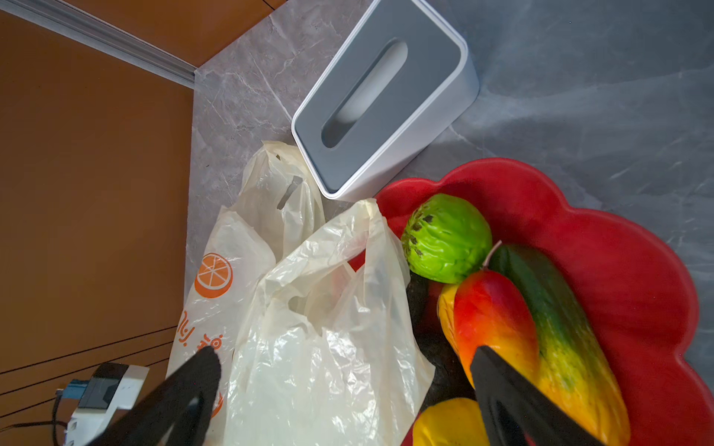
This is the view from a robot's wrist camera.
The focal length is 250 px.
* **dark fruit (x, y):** <436, 348>
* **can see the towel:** no
